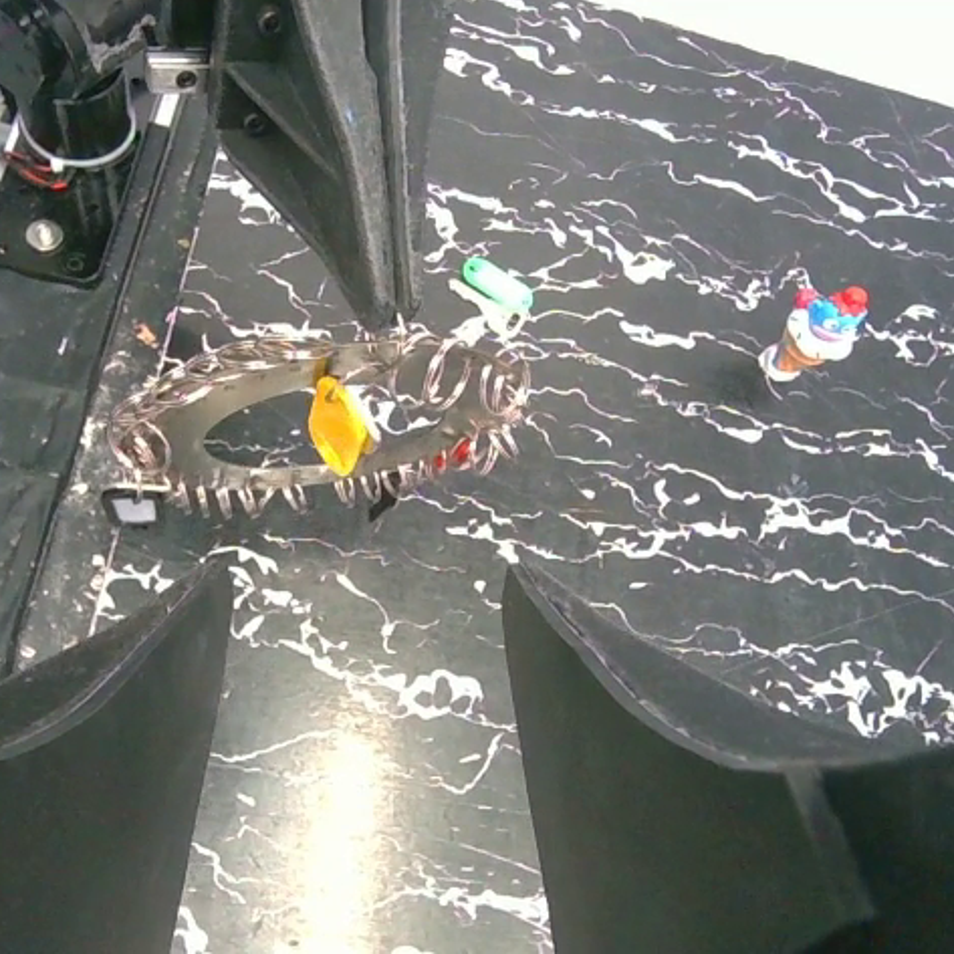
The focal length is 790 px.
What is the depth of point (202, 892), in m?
0.363
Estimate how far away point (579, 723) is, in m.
0.096
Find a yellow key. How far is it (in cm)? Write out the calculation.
Location: (339, 424)
Endpoints: (315, 391), (359, 457)
Span in pixels = √((359 − 315)² + (457 − 391)²) = 79 px
True span ≈ 2.3 cm
Distance = focal length × true span / span in pixels = 790 × 2.3 / 79 = 23.0 cm
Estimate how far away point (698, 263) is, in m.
0.543
